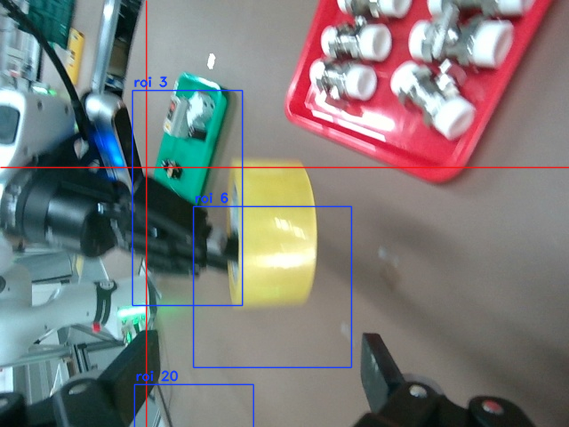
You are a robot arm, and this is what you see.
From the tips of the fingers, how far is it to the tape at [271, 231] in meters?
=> 0.118 m
